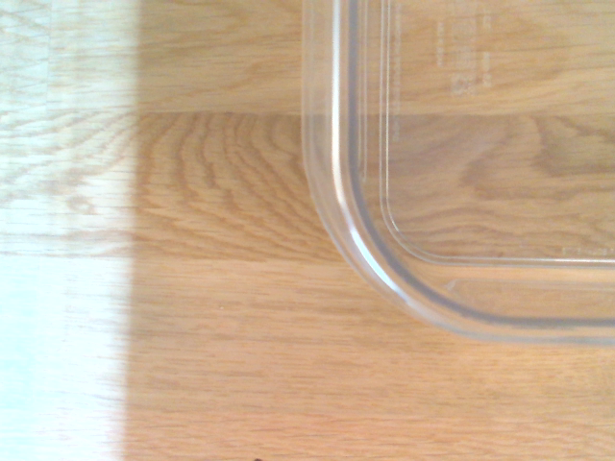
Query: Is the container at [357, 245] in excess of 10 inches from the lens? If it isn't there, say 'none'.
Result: no
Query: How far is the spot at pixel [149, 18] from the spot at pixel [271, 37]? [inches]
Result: 1.7
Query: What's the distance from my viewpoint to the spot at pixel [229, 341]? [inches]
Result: 7.9
